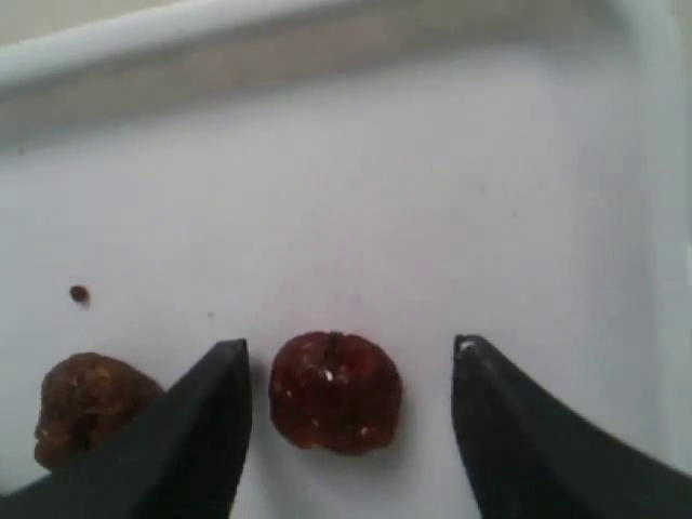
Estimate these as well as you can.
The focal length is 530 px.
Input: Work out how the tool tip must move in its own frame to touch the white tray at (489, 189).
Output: 2.8 centimetres to the right, then 4.2 centimetres up, then 0.6 centimetres forward
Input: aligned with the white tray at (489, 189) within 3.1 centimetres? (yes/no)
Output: No
